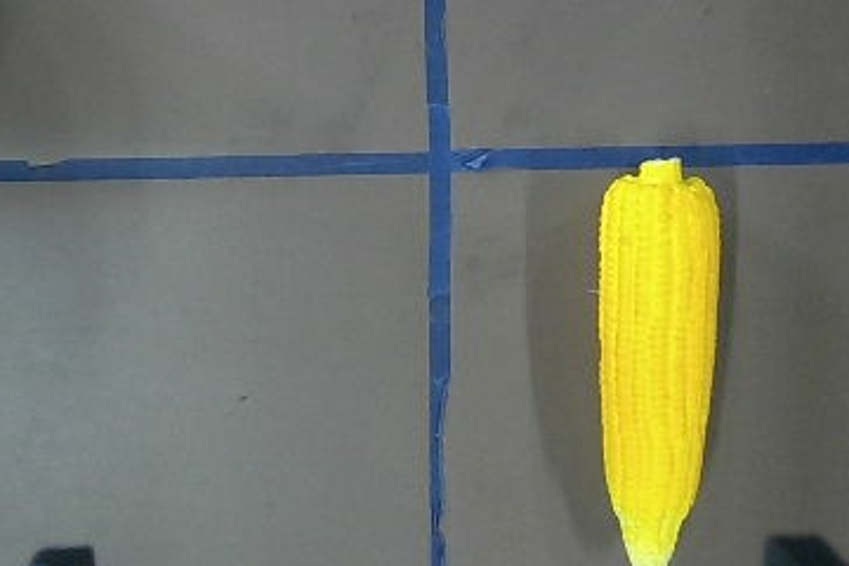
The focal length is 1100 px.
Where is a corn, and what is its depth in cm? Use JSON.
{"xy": [659, 218], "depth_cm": 46.0}
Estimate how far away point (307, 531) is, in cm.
51.5
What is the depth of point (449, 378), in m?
0.508
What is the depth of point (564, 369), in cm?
50.8
